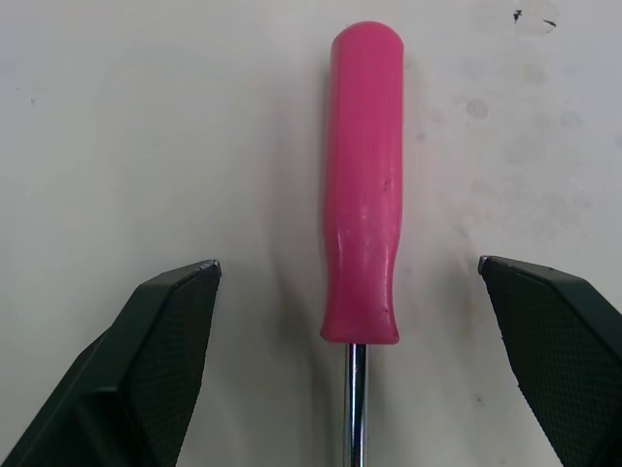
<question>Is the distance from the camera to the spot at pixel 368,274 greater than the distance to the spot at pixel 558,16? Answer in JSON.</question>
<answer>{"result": false}</answer>
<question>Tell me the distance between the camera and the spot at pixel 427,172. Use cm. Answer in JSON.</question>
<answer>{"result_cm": 11.4}</answer>
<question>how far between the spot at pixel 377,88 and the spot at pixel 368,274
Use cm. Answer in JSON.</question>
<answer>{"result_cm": 4.9}</answer>
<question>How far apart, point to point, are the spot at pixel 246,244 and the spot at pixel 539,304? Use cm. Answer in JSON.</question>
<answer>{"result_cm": 7.1}</answer>
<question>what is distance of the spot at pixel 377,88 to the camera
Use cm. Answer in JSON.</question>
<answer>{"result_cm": 9.9}</answer>
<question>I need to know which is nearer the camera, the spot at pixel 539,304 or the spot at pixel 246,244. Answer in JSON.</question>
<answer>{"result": "spot at pixel 539,304"}</answer>
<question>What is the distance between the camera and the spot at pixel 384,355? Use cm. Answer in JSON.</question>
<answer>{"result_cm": 10.0}</answer>
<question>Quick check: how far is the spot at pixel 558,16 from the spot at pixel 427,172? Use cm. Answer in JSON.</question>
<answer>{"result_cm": 7.8}</answer>
